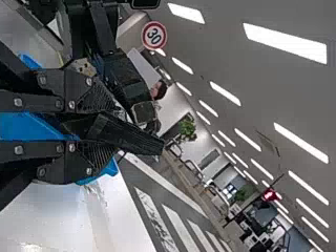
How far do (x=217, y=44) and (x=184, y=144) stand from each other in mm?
4896

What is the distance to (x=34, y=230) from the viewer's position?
320mm

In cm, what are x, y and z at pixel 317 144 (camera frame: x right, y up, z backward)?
(262.0, -32.3, -375.6)

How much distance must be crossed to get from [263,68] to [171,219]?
2.83 meters

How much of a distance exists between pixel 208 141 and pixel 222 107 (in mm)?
2411

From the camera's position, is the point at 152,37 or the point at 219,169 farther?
the point at 219,169

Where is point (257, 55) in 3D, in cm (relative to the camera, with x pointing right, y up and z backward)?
(138.9, 109.9, -340.2)

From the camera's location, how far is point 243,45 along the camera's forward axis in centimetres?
354.9

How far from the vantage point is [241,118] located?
18.926ft

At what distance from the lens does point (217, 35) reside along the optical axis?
395.4 centimetres

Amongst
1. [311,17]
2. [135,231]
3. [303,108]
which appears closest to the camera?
[135,231]

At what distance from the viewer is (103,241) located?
1.372 feet

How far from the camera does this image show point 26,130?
0.38 m

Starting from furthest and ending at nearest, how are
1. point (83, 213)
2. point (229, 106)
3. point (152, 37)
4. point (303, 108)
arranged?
1. point (229, 106)
2. point (152, 37)
3. point (303, 108)
4. point (83, 213)

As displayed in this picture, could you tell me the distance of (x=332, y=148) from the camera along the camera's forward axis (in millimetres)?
3463

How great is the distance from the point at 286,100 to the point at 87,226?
3.84m

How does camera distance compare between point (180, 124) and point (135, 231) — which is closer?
point (135, 231)

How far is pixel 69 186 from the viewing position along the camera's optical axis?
46.9cm

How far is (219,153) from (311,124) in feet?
17.46

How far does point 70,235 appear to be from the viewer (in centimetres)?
36.5

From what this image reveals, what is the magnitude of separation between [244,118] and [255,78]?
74.57 inches

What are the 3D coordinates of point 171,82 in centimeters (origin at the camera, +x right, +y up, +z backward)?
(15.3, 160.5, -840.9)

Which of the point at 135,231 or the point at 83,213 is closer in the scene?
the point at 83,213
